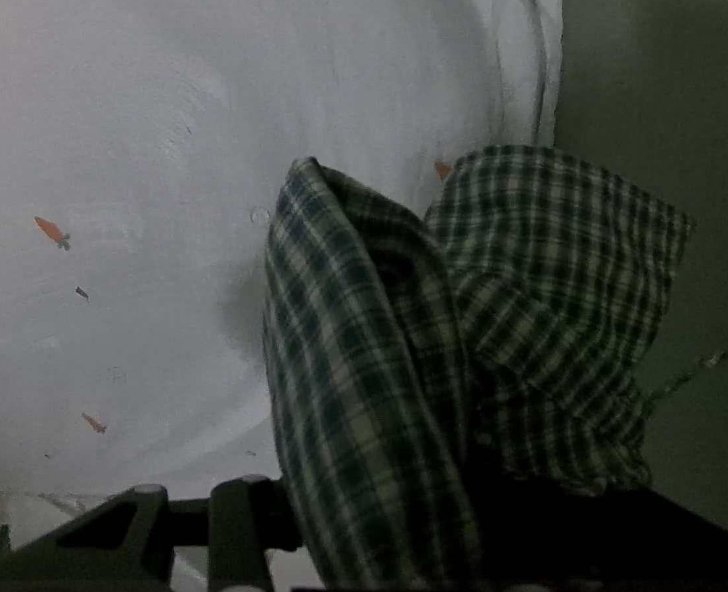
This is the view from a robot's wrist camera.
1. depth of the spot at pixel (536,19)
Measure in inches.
19.0 inches
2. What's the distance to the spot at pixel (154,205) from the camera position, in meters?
0.600 meters
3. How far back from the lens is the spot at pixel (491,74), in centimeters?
53.9 centimeters
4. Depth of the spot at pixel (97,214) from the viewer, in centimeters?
59.6 centimeters
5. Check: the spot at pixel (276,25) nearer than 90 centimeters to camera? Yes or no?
yes
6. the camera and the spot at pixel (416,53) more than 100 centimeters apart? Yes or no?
no
